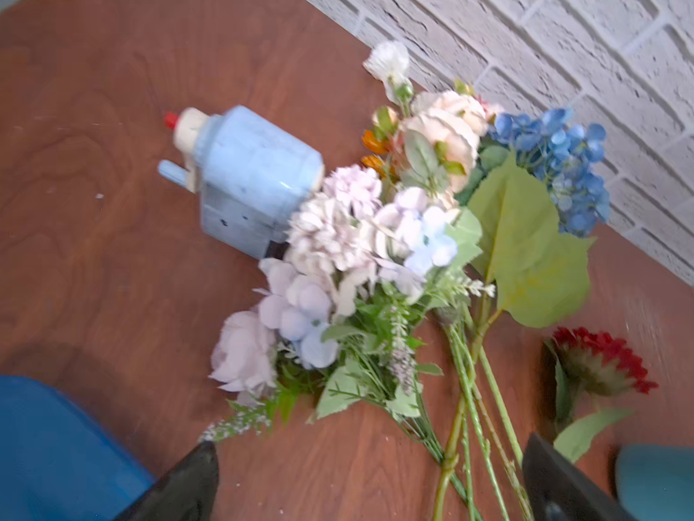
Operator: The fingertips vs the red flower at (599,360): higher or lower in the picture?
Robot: The fingertips are lower in the picture.
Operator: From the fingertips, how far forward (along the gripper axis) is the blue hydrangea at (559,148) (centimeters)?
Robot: Around 31.0 cm forward.
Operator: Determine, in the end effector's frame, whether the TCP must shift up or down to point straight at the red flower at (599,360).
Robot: For pointing at the red flower at (599,360), the required vertical shift in the end effector's frame is down.
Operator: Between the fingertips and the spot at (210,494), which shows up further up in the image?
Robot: The fingertips are further up in the image.
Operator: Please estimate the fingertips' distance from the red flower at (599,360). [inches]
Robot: I estimate 13.1 in.
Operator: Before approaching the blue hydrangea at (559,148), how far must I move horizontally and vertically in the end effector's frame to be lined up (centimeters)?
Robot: You'd move 21.7 cm to the right and 5.2 cm up.
